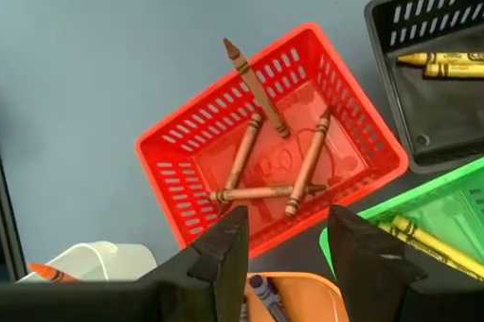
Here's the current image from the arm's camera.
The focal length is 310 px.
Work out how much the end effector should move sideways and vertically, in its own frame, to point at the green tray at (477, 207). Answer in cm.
right 13.6 centimeters, down 4.2 centimeters

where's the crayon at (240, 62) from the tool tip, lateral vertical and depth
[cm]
left 2.3 centimeters, up 5.0 centimeters, forward 10.9 centimeters

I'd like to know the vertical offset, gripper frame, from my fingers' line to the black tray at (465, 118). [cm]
up 1.2 centimeters

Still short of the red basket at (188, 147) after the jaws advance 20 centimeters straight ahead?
no

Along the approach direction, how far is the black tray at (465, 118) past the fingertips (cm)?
11.9 centimeters

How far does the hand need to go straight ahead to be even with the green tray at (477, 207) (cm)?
8.7 centimeters

